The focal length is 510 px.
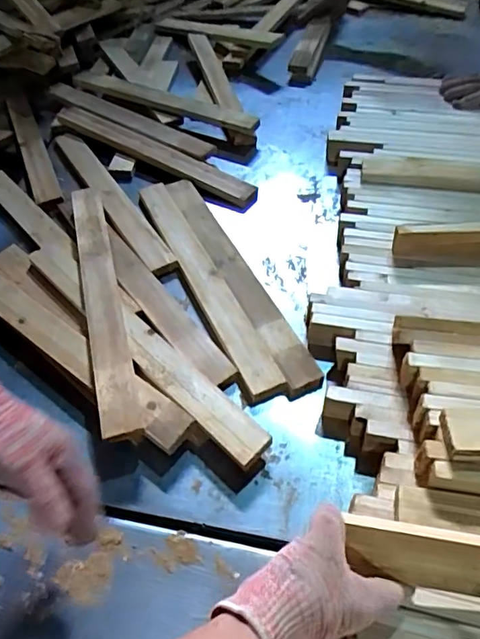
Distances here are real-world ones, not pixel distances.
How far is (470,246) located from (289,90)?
26.70 inches

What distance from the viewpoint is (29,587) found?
0.54 meters

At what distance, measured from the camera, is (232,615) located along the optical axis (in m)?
0.38

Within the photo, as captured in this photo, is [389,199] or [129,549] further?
[389,199]

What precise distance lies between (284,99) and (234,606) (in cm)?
109.3

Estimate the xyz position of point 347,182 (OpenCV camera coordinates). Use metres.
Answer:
(0.189, -0.242, 0.888)

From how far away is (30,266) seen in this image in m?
0.81

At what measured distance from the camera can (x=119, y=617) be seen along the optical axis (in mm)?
521

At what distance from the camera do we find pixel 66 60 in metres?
1.19

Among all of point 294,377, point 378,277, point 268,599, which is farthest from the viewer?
point 378,277

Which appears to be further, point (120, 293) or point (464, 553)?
point (120, 293)

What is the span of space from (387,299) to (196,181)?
43.2 centimetres

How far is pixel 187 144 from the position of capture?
1.01 metres

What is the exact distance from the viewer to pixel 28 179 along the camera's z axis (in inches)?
37.54

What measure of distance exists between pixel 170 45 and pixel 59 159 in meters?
0.58

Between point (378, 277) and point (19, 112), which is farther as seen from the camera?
point (19, 112)

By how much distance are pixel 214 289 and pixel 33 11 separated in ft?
2.95

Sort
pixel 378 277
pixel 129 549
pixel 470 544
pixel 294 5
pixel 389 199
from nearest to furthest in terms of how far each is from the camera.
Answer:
1. pixel 470 544
2. pixel 129 549
3. pixel 378 277
4. pixel 389 199
5. pixel 294 5

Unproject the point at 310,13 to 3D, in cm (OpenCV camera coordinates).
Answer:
(19.8, -86.5, 139.5)

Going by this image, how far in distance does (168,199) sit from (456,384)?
57.8 centimetres

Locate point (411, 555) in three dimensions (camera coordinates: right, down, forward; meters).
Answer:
(0.151, 0.208, 0.461)

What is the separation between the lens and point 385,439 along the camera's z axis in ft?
1.92

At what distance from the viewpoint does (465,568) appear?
0.46 meters
